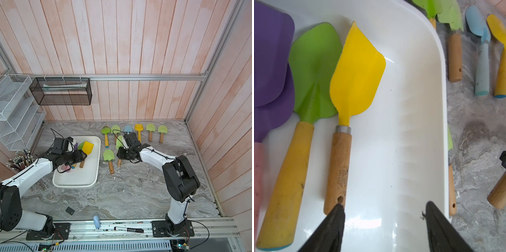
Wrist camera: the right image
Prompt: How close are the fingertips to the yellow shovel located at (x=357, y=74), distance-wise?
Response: 13.3 centimeters

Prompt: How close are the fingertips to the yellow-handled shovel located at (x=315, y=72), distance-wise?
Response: 15.0 centimeters

